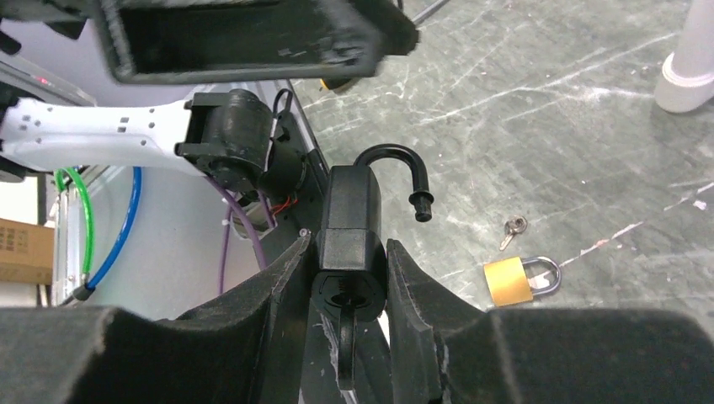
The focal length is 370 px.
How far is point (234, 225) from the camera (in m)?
0.476
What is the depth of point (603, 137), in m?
0.310
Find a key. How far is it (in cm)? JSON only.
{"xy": [516, 223], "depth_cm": 32.2}
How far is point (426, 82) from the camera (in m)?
0.412
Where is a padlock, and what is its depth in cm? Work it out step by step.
Position in the image: (507, 279)
Edges: (488, 285), (560, 271)
Size in pixels = √((560 − 488)² + (285 − 271)²) = 73 px
Real size ≈ 5.9 cm
Distance = focal length × real size ÷ size in pixels = 370 × 5.9 ÷ 73 = 29.9 cm
